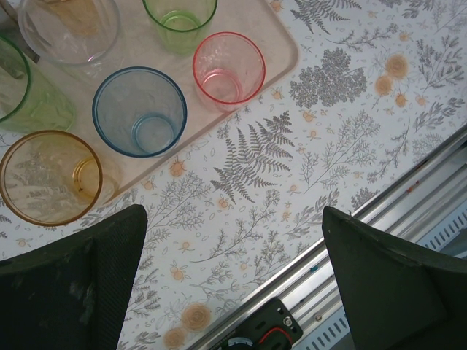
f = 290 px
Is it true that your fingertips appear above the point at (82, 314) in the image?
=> yes
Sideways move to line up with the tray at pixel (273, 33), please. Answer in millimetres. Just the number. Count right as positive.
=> 59
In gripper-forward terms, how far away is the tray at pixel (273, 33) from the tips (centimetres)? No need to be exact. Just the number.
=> 36
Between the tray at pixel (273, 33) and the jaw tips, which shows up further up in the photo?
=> the tray at pixel (273, 33)
